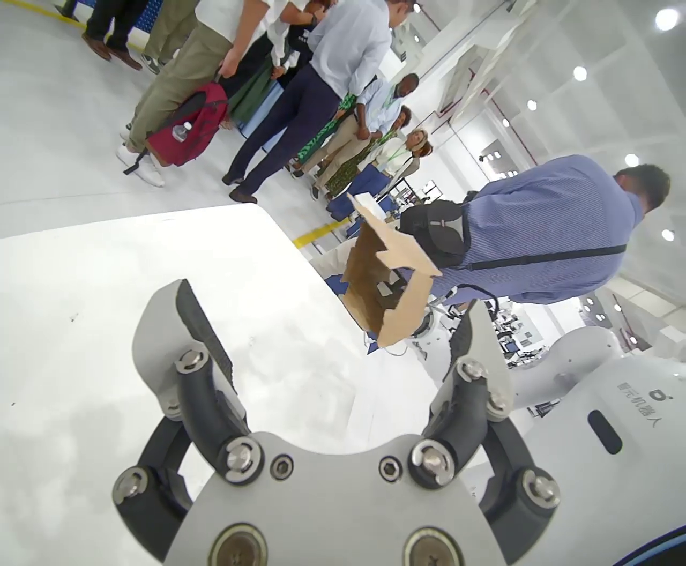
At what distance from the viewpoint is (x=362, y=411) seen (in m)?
0.66

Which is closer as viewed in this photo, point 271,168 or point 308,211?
point 271,168

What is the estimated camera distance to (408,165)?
308.9 cm

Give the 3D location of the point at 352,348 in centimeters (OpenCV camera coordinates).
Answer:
(5.6, 17.4, 76.9)

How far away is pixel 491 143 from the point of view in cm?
557.4

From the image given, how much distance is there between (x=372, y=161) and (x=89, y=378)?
3391mm

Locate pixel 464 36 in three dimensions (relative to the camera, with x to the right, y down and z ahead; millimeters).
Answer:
(2175, -4215, 3938)

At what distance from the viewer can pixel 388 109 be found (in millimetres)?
2852

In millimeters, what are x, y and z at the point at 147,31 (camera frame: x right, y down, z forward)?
(-1699, -2346, 2079)

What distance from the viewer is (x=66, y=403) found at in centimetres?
25.8

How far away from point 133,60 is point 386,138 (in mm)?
2689

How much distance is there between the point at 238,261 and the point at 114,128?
1.68 meters

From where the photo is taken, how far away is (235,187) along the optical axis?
2143mm

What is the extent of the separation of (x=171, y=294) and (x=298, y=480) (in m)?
0.08

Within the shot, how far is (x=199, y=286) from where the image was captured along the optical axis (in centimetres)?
48.2

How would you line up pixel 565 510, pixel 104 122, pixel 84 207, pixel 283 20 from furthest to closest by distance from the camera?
pixel 283 20
pixel 104 122
pixel 84 207
pixel 565 510

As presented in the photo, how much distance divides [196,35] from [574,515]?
6.454ft

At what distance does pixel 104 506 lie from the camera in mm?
235

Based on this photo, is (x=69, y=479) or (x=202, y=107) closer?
(x=69, y=479)

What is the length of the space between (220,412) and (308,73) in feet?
6.84

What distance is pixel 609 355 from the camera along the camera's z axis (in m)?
0.44

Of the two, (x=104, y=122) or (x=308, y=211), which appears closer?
(x=104, y=122)

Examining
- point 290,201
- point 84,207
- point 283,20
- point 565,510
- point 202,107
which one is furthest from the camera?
point 290,201
